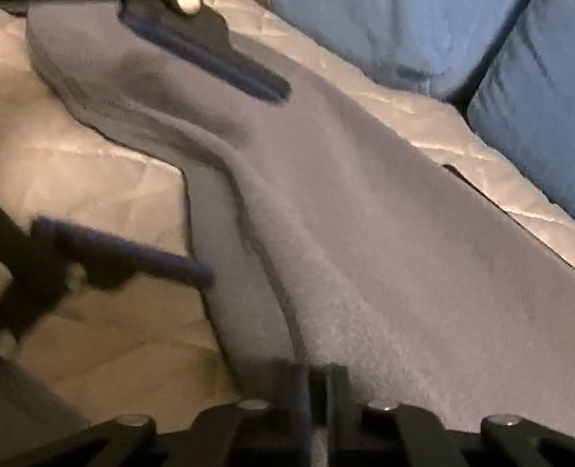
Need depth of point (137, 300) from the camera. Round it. 20 cm
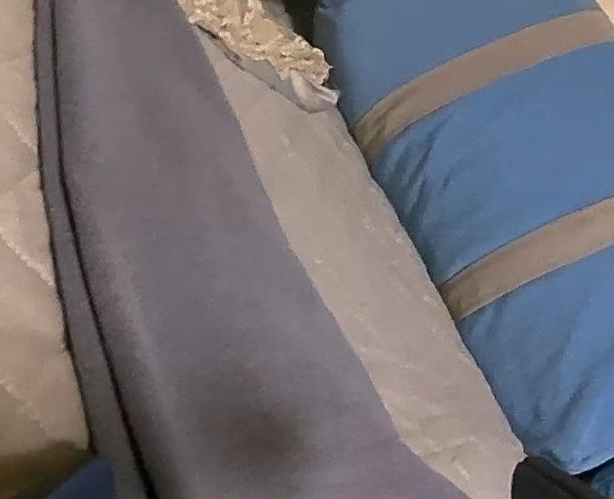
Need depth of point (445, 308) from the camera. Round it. 62 cm
